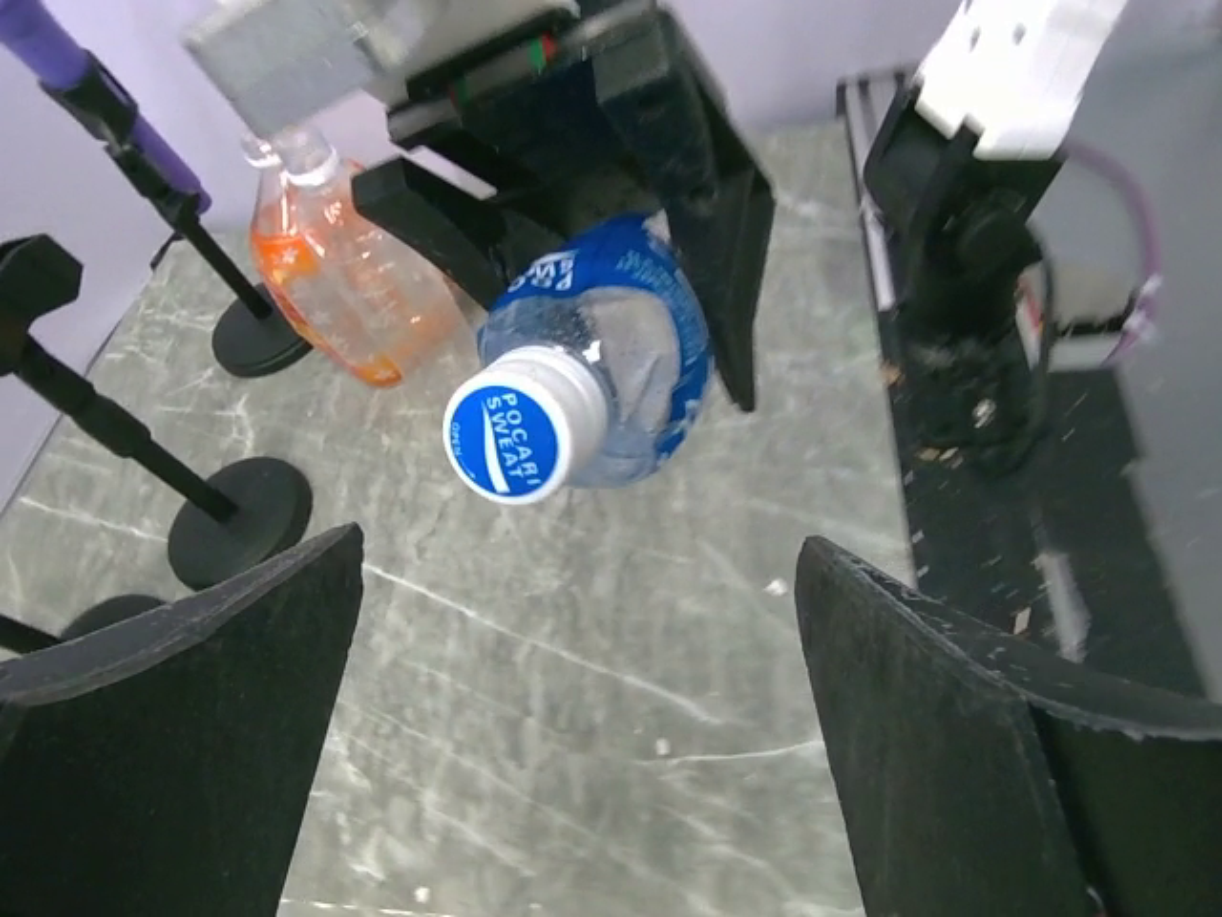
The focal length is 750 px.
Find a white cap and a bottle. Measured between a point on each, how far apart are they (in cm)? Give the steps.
White cap: at (527, 421), depth ≈ 15.3 cm
Bottle: at (587, 392), depth ≈ 16.3 cm
Gap in the image plane ≈ 1.4 cm
Depth gap = 16.3 - 15.3 = 1.0 cm
Total distance = √(gap in the image plane² + depth gap²) = √(1.4² + 1.0²) = 1.7 cm
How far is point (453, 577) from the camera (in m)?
0.476
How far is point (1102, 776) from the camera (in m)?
0.057
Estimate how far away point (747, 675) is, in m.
0.396
